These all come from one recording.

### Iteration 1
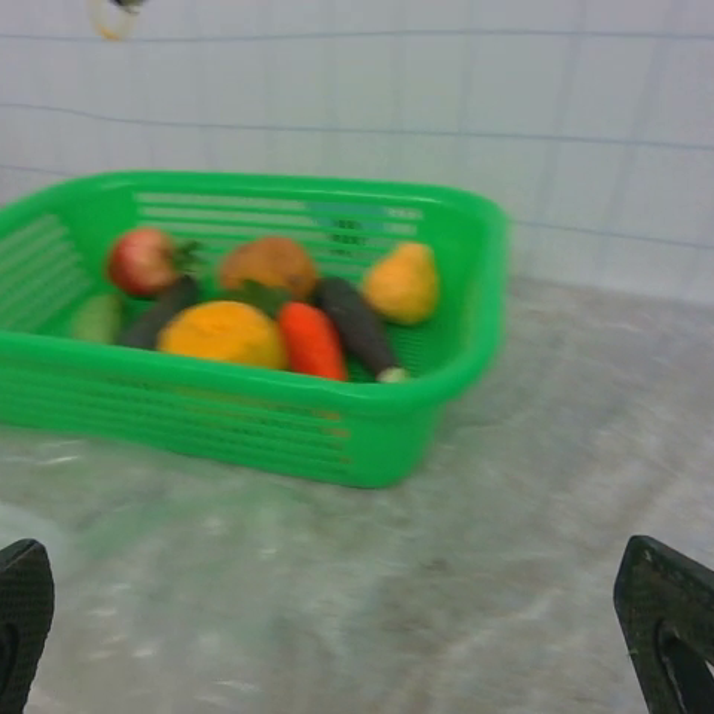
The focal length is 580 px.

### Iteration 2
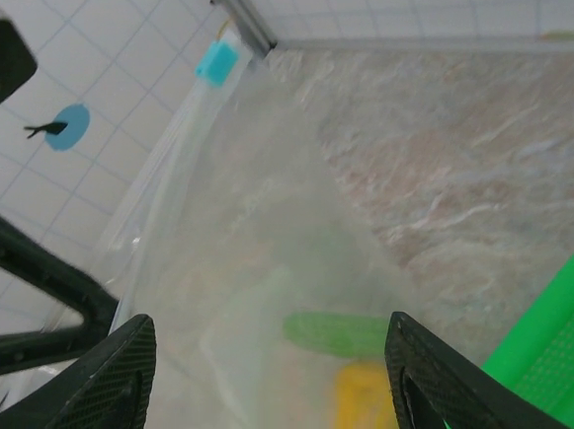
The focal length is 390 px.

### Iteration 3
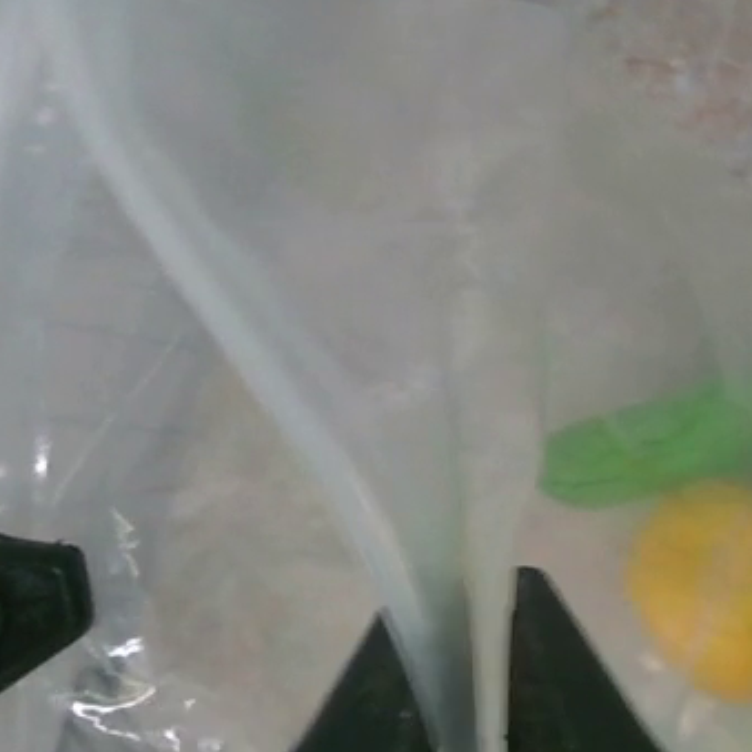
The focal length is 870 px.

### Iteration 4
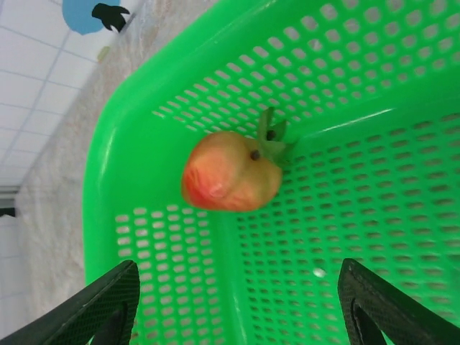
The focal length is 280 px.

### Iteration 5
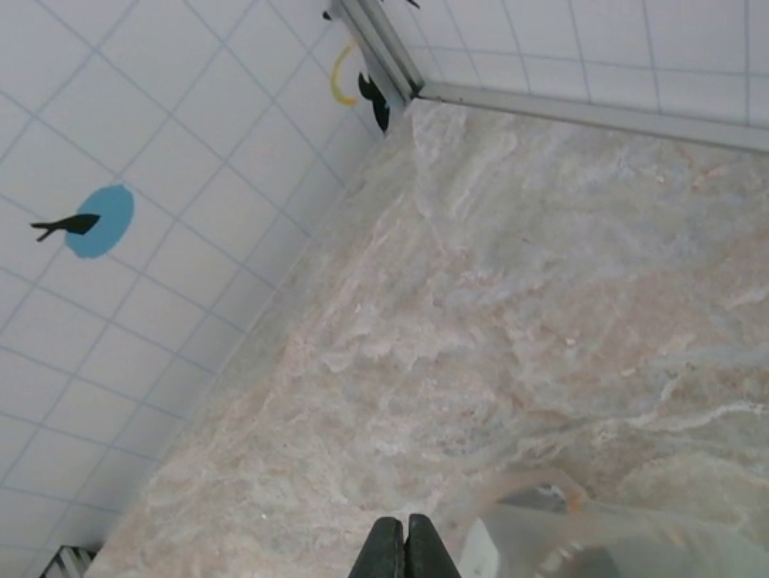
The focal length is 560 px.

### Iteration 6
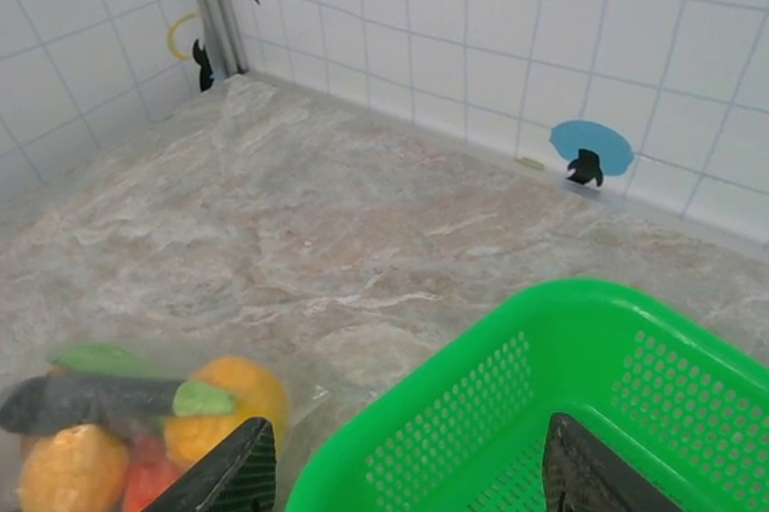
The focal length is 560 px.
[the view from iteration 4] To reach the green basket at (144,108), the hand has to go left.
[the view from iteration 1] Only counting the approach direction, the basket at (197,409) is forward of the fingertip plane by 18.7 centimeters.
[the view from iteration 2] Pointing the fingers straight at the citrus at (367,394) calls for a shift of 9.3 centimeters to the right and 25.1 centimeters down.
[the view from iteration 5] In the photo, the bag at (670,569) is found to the right of the gripper.
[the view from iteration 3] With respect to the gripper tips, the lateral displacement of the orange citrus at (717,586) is 9.4 centimeters to the right.
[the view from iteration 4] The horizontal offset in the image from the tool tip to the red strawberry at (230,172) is 0.4 centimeters to the left.
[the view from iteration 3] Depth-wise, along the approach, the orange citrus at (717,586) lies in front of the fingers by 17.5 centimeters.
